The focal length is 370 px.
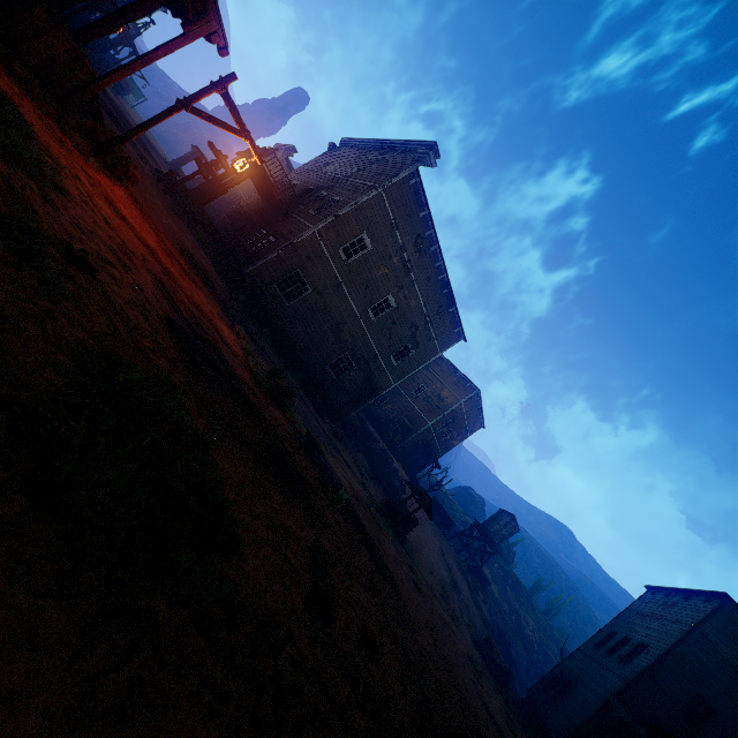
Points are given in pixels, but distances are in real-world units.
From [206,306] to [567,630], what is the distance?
81.5 meters

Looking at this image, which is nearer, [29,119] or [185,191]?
[29,119]

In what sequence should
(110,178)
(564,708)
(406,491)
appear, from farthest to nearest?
(406,491) → (564,708) → (110,178)

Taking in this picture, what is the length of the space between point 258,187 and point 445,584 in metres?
28.2

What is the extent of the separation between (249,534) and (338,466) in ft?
31.1

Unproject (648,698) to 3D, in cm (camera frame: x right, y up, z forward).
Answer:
(1217, -1433, 1606)

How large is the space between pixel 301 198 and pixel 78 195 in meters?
18.5

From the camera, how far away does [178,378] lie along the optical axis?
434 cm

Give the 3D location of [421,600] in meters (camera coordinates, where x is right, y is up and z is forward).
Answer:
(1.61, -7.10, 11.34)

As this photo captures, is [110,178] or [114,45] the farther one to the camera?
[114,45]

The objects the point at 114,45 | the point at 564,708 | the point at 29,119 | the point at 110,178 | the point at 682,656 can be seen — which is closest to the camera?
the point at 29,119

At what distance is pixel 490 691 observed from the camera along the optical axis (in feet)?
42.1

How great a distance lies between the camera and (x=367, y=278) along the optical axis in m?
20.7

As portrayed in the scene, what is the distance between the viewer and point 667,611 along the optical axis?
1975 cm

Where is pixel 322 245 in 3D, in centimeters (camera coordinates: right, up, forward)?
(-237, 628, 1869)

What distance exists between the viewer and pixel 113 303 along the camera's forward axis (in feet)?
13.1

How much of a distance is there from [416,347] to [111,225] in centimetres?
2051

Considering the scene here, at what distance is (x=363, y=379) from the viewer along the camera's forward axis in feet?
79.8

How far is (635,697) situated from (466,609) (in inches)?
398

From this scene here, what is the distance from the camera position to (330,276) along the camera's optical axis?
64.7ft

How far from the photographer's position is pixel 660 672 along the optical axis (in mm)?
16359

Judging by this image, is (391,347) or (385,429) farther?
(385,429)

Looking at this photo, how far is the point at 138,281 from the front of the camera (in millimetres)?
5266
